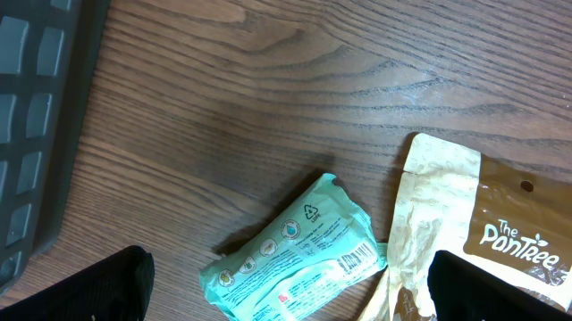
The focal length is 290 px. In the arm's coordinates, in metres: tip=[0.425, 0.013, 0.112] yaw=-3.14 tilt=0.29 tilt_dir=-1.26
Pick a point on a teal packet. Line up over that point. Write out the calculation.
Teal packet: pixel (313, 254)
Spot straight below the gripper: (300, 179)
Gap right in the image ≈ 0.010 m
Gap up in the image ≈ -0.045 m
Image right, in the arm's axes = (cos(yaw), sin(yaw)) = (cos(-3.14), sin(-3.14)) = (-1.000, -0.002)
Image up, in the arm's axes = (-sin(yaw), cos(yaw)) = (0.002, -1.000)
Move = gap right · image right + gap up · image up = 0.010 · (-1.000, -0.002) + (-0.045) · (0.002, -1.000) = (-0.010, 0.045) m
Target = tip + move = (0.425, 0.013) + (-0.010, 0.045) = (0.415, 0.058) m
Length of the move = √((-0.010)² + 0.045²) = 0.046 m
Lined up before moving (within 0.02 m)? 0.046 ≥ 0.02, so no
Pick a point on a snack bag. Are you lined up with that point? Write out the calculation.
Snack bag: pixel (483, 210)
Spot straight below the gripper: (300, 179)
Gap right in the image ≈ 0.110 m
Gap up in the image ≈ -0.008 m
Image right, in the arm's axes = (cos(yaw), sin(yaw)) = (cos(-3.14), sin(-3.14)) = (-1.000, -0.002)
Image up, in the arm's axes = (-sin(yaw), cos(yaw)) = (0.002, -1.000)
Move = gap right · image right + gap up · image up = 0.110 · (-1.000, -0.002) + (-0.008) · (0.002, -1.000) = (-0.110, 0.008) m
Target = tip + move = (0.425, 0.013) + (-0.110, 0.008) = (0.315, 0.021) m
Length of the move = √((-0.110)² + 0.008²) = 0.110 m
Lined up (within 0.02 m)? 0.110 ≥ 0.02, so no
